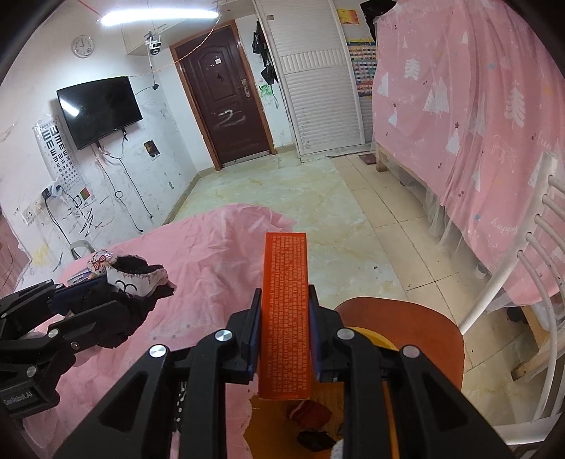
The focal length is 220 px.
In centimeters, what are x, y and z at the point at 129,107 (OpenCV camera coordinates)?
(-145.4, -126.0, 135.1)

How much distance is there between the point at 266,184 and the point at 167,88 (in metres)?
1.994

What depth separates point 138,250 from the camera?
305 millimetres

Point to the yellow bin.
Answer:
[272, 431]

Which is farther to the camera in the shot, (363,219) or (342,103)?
(342,103)

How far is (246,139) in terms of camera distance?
2.695 metres

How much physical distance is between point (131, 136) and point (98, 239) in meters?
1.085

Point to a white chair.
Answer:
(506, 266)

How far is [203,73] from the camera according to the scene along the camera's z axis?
6.688 feet

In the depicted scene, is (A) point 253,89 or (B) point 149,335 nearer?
(B) point 149,335

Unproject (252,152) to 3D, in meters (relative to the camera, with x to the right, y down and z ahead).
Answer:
(-0.432, -1.233, 2.821)

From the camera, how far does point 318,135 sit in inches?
84.54

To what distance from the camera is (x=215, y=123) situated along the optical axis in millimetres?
2524

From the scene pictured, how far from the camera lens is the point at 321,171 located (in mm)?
2052

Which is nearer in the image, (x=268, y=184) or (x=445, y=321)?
(x=445, y=321)

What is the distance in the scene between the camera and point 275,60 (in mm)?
1559

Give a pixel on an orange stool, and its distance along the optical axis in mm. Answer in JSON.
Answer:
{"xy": [417, 321], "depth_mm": 422}

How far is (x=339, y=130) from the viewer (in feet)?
6.881

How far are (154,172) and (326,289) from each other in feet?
6.525

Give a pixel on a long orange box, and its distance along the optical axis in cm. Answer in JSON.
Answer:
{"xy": [285, 311], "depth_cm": 10.1}

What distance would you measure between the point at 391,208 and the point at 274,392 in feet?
5.077
